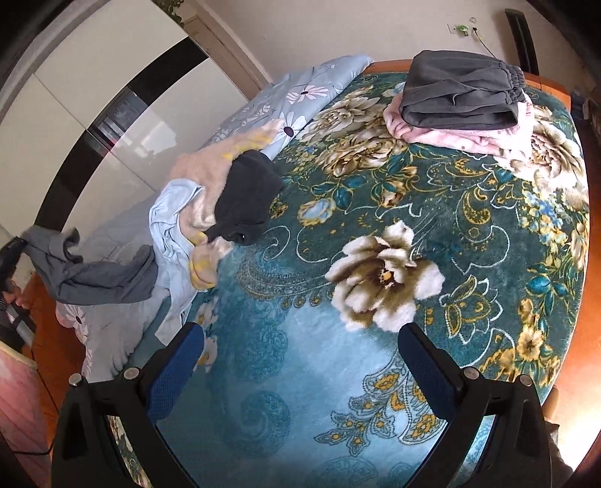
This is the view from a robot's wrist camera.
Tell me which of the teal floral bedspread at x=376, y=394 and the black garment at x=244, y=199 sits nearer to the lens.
The teal floral bedspread.

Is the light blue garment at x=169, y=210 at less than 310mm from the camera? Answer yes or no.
No.

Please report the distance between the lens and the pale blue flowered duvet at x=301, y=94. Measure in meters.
0.698m.

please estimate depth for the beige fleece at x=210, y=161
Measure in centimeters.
50.0cm.

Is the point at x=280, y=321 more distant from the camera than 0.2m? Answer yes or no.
Yes.

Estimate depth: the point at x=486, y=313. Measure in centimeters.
19.6cm.

